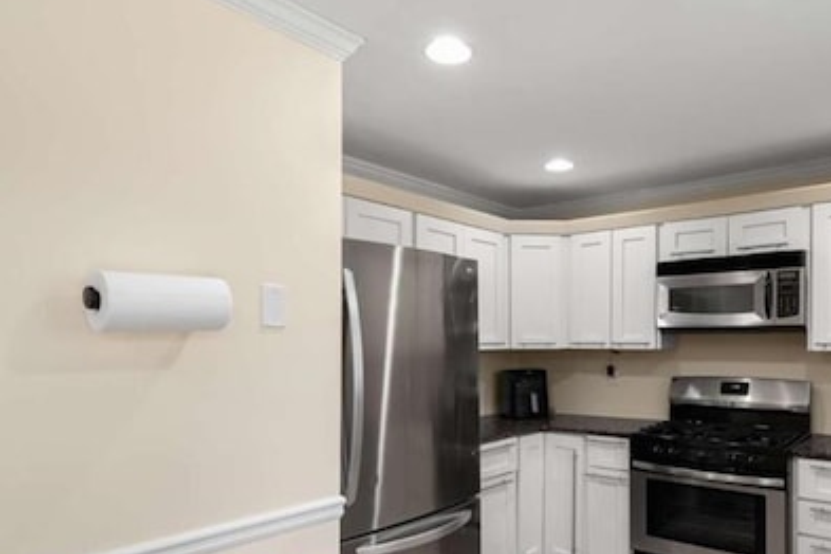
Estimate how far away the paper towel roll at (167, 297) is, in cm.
138.5
